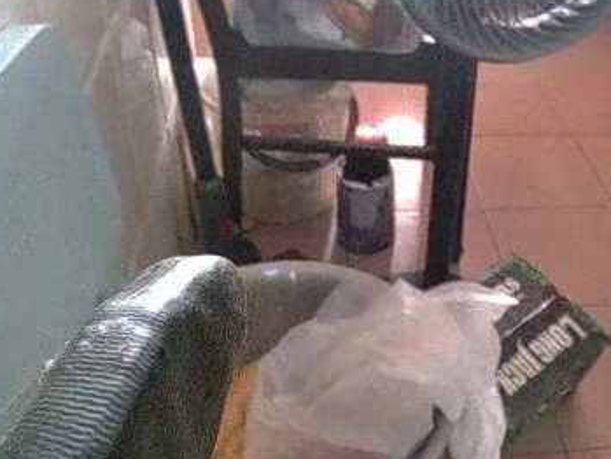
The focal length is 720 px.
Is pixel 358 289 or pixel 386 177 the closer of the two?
pixel 358 289

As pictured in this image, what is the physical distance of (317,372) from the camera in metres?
0.61

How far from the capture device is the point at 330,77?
97.9cm

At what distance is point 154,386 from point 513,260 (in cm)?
95.1

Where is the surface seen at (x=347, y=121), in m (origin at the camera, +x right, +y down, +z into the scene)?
(0.070, -0.174, 1.173)

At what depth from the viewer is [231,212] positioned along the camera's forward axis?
1.19 m

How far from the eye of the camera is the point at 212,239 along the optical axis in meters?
1.11

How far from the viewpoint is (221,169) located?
1135 millimetres

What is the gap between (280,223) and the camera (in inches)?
48.79

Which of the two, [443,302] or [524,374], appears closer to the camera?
[443,302]

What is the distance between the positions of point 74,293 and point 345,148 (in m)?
0.62

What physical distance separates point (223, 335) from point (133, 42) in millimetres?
823

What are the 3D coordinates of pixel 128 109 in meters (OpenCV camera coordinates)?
(-0.193, -0.133, 0.836)

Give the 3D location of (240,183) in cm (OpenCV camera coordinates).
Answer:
(-9.9, -7.3, 116.7)

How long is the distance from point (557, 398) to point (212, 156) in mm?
586

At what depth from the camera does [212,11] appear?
971 millimetres

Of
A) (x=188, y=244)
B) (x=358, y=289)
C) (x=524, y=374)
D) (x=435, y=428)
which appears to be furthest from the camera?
(x=188, y=244)

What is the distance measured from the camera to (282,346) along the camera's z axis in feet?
2.18

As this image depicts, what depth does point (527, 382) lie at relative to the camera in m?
0.84

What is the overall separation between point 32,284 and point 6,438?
0.43 metres

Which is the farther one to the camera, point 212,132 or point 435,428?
point 212,132

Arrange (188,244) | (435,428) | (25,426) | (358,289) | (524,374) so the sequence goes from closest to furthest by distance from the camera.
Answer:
(25,426)
(435,428)
(358,289)
(524,374)
(188,244)
